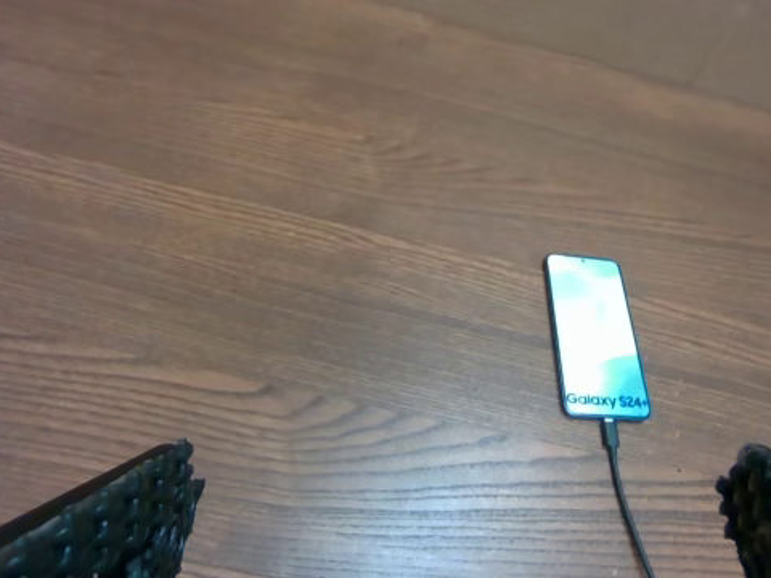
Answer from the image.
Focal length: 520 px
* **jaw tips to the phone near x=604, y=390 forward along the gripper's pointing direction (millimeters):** 277
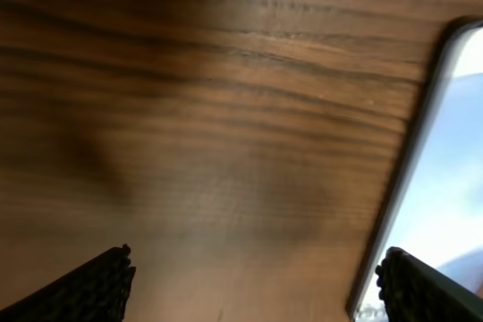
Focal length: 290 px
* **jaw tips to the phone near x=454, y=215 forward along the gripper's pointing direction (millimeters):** 46
